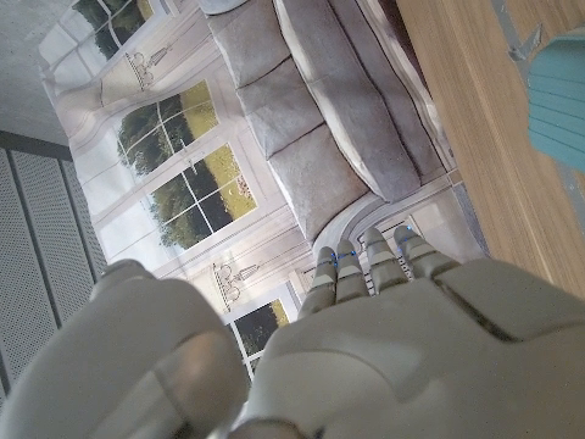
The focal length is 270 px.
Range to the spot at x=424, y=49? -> 19.7 in
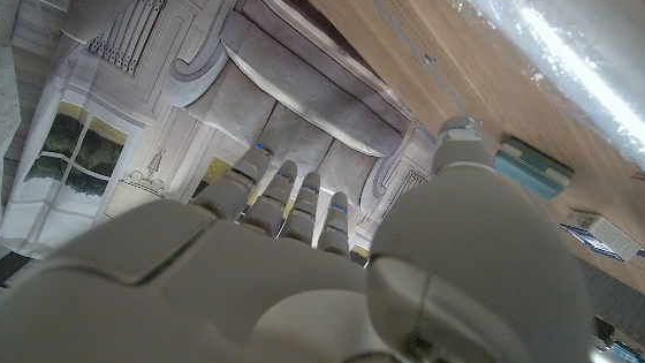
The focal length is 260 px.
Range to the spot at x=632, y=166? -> 11.8 in
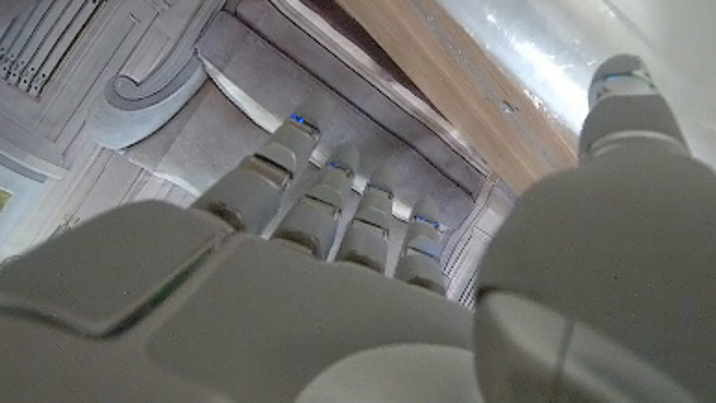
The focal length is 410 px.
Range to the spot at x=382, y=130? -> 30.8 in
